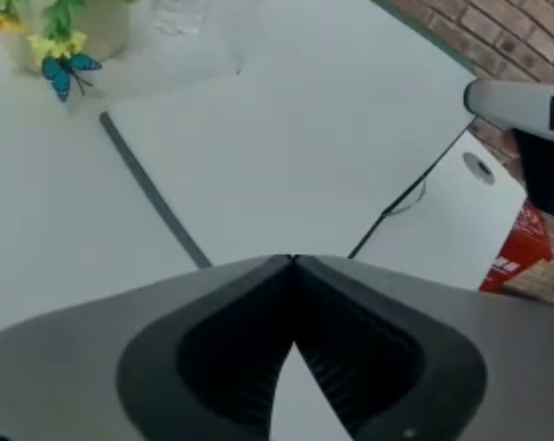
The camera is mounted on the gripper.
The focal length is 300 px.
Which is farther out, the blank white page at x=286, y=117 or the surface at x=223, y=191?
the blank white page at x=286, y=117
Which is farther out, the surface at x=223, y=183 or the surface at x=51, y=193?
the surface at x=223, y=183
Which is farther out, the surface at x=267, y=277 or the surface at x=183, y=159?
the surface at x=183, y=159
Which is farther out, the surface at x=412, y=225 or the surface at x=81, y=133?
the surface at x=412, y=225
